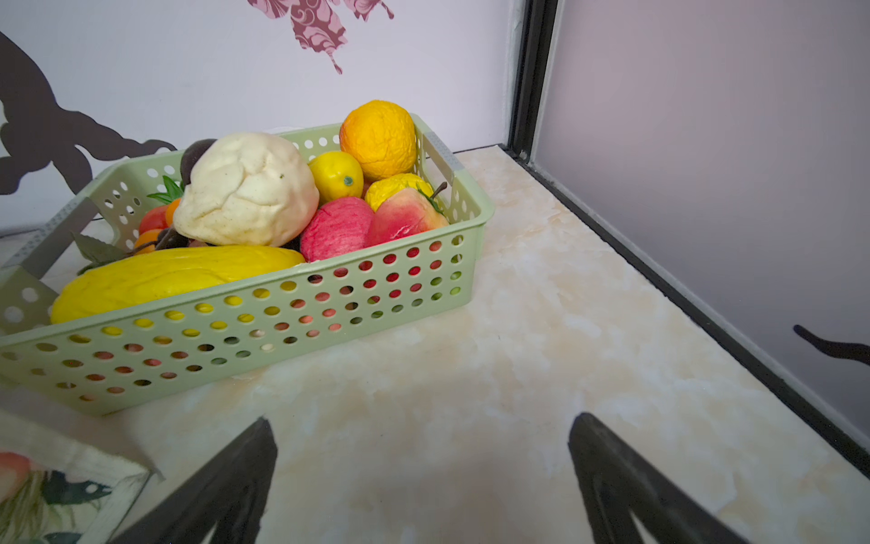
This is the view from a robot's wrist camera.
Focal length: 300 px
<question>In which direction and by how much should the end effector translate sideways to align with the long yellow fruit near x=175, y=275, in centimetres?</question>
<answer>Left 13.4 centimetres</answer>
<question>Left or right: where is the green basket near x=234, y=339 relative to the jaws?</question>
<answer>Left</answer>
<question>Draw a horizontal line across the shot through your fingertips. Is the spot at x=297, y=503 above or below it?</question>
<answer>Below</answer>
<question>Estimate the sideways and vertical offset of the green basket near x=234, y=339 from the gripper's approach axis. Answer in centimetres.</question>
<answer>Left 11.7 centimetres / down 4.1 centimetres</answer>
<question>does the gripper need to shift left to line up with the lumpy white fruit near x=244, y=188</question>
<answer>Yes</answer>
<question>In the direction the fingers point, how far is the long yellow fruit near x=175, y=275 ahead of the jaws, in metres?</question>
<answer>0.085 metres</answer>
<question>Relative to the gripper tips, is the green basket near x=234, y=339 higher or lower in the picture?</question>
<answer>Higher</answer>
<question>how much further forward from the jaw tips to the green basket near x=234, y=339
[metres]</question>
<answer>0.090 metres</answer>
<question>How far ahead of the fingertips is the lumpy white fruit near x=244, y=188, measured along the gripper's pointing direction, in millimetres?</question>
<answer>125 millimetres</answer>
